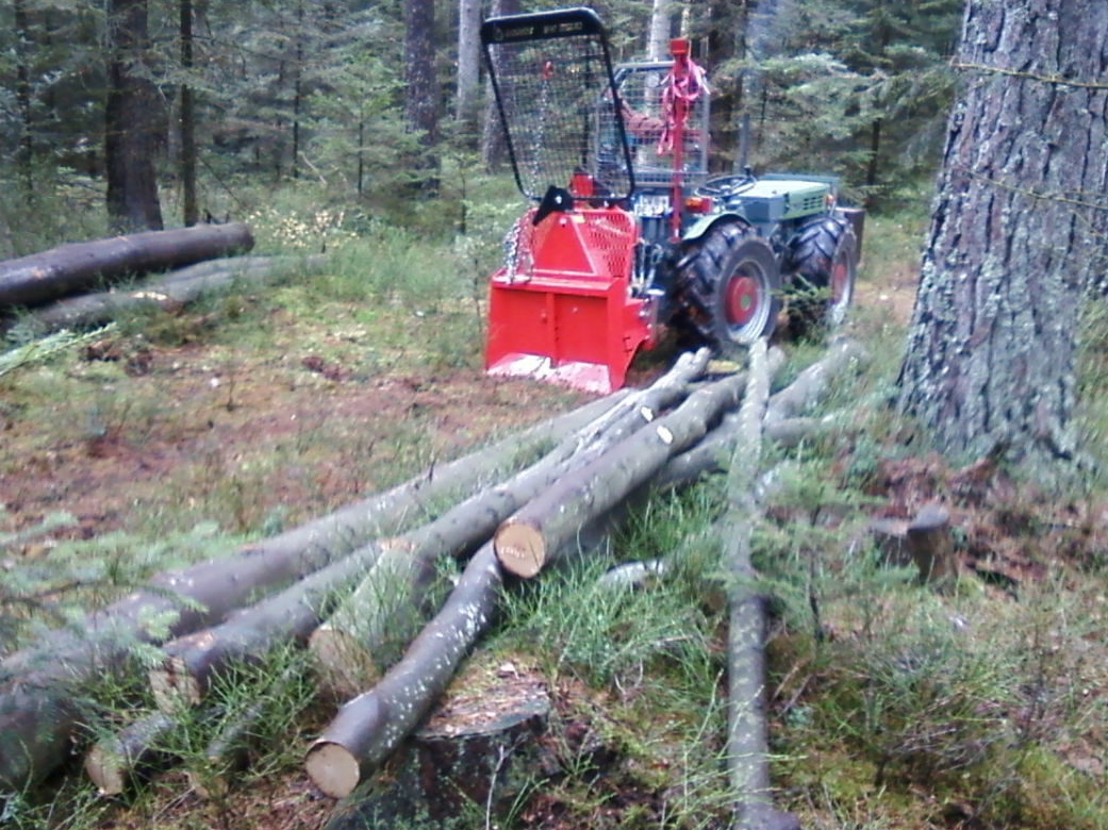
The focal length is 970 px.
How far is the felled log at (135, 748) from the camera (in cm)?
278.5
